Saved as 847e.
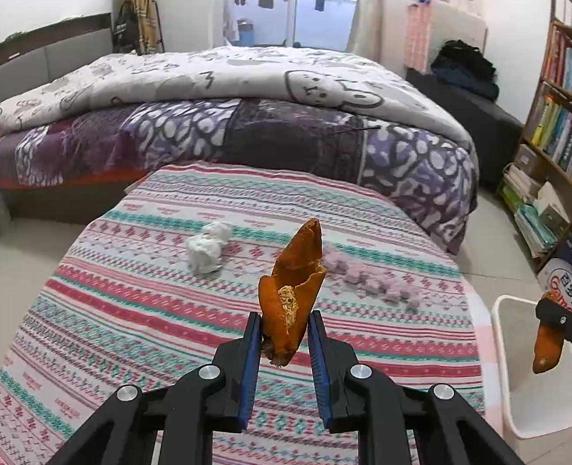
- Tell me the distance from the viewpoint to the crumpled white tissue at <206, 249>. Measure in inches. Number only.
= 12.0
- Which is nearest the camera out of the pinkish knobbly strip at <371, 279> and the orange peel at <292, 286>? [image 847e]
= orange peel
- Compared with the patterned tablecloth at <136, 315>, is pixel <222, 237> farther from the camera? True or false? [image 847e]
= true
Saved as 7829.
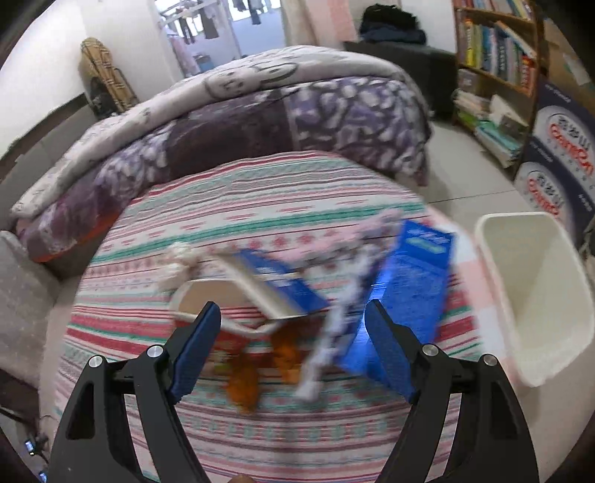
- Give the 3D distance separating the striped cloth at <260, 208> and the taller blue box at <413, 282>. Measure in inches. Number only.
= 8.0
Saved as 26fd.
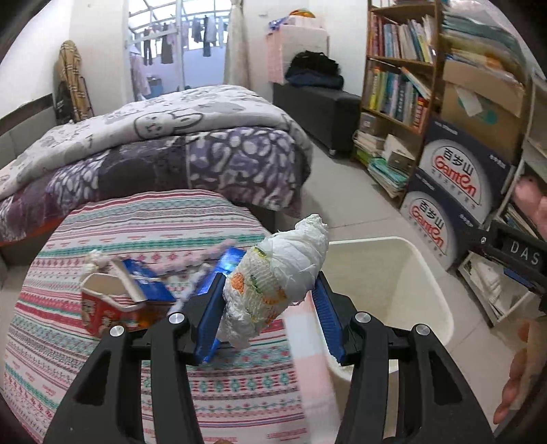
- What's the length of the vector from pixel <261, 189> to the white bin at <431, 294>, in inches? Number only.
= 16.6
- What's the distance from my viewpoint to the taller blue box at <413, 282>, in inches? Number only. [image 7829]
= 6.2
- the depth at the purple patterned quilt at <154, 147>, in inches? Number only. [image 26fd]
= 17.5
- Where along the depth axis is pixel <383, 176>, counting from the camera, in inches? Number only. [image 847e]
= 19.2
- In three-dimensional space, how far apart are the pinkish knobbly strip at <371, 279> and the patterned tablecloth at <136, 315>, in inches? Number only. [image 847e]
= 10.9
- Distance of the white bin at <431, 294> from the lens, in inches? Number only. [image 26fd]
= 10.5
